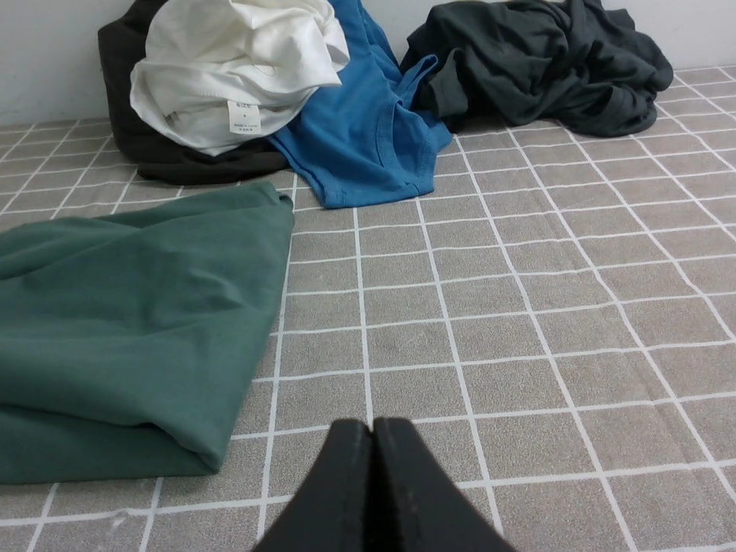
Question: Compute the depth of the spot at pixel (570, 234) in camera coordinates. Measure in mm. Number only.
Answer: 476

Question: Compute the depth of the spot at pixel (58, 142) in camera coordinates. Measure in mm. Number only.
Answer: 695

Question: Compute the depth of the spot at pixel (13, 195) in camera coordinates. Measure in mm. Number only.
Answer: 591

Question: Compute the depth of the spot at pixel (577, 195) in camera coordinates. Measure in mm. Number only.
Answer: 524

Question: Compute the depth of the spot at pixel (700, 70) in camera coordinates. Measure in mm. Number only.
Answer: 748

